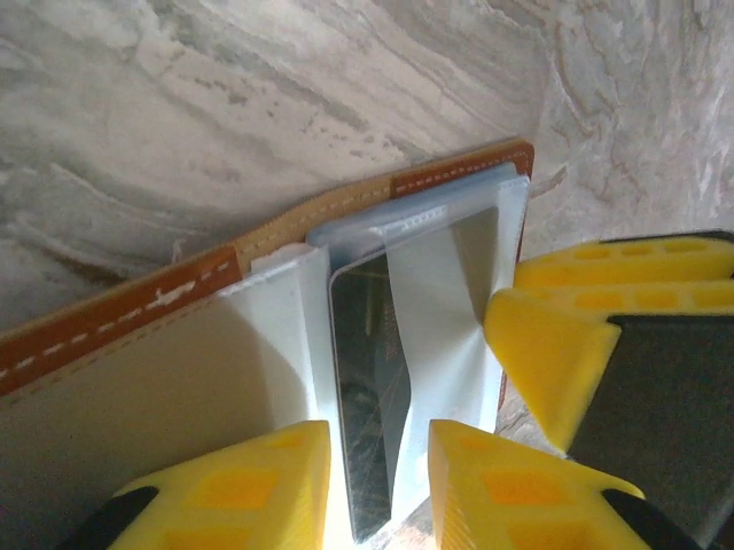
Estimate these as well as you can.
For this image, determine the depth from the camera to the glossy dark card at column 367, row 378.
approx. 99mm

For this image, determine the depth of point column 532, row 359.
approx. 111mm

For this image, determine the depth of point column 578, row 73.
approx. 143mm

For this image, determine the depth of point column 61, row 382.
approx. 60mm

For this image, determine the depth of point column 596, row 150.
approx. 174mm

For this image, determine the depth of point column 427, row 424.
approx. 122mm

